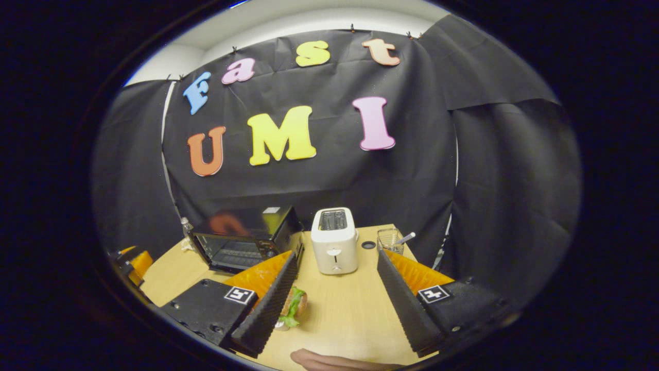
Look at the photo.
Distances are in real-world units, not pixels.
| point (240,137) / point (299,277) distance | 31.3 in. |
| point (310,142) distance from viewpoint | 30.0 in. |
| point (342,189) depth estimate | 31.9 in. |
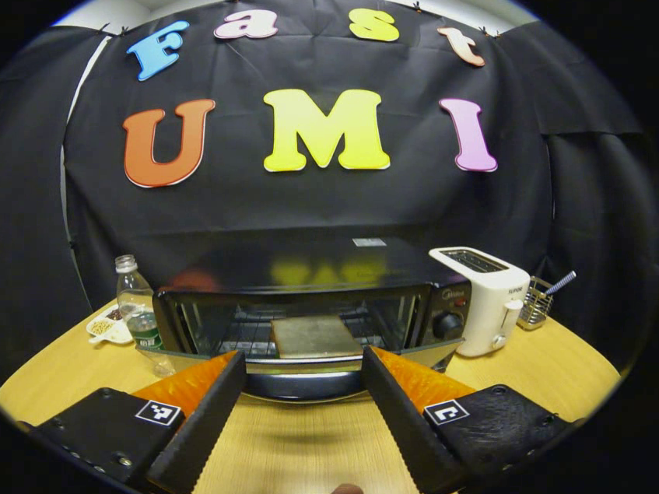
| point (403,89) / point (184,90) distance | 25.5 in. |
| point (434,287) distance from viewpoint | 8.3 in. |
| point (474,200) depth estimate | 24.8 in. |
